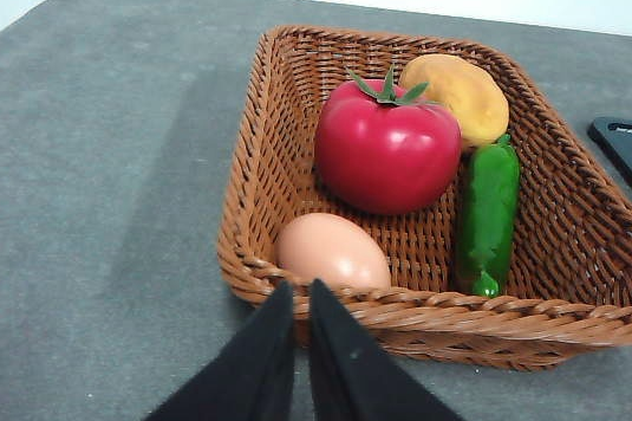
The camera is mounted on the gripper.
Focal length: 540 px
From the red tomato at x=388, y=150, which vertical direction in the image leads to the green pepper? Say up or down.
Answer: Down.
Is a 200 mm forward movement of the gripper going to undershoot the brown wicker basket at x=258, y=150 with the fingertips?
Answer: Nope.
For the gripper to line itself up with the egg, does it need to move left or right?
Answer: Right.
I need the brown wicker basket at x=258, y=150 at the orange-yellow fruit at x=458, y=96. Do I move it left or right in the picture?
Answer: Right.
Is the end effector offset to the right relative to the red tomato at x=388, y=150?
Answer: Nope.
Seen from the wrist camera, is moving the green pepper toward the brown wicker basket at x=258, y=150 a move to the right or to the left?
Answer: Left.
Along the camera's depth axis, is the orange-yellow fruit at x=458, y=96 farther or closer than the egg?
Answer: Farther.
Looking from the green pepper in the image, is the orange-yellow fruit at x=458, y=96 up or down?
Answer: Up.
